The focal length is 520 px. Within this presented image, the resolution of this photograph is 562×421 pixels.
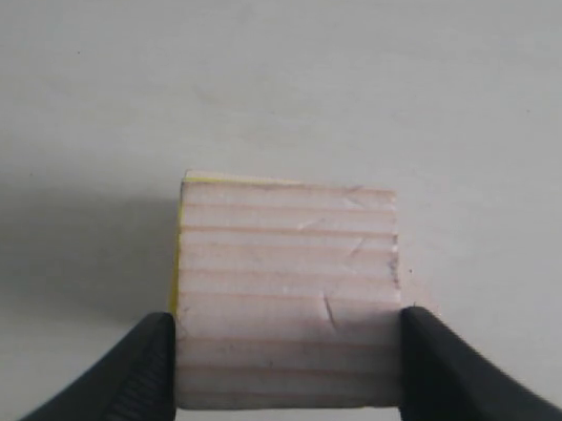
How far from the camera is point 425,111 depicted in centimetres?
32.4

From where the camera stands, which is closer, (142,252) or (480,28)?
(142,252)

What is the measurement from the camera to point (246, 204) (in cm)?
11.2

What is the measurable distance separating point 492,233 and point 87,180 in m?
0.244

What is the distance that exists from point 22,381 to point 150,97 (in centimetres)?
17.9

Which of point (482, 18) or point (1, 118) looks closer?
point (1, 118)

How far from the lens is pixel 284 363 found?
0.104 metres

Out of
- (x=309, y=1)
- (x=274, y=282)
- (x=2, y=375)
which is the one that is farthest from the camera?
(x=309, y=1)

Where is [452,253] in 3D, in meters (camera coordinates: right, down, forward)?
(0.102, 0.026, 0.312)

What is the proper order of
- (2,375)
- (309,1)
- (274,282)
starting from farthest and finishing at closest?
(309,1)
(2,375)
(274,282)

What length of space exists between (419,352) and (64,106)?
0.919 feet

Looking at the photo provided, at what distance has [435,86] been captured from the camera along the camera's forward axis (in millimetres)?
327

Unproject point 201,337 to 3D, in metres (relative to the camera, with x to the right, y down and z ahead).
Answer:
(-0.016, 0.026, 0.105)

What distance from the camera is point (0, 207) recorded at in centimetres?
30.5

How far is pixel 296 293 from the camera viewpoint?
0.352ft

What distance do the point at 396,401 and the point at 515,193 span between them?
9.82 inches

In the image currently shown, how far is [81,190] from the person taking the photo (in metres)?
0.308

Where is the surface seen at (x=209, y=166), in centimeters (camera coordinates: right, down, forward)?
(-4.3, -2.7, 31.3)

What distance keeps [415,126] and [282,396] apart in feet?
0.825

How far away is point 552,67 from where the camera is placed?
1.087 feet

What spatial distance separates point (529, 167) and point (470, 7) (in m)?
0.110

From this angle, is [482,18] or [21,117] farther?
[482,18]

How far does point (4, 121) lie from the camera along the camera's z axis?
1.024 feet
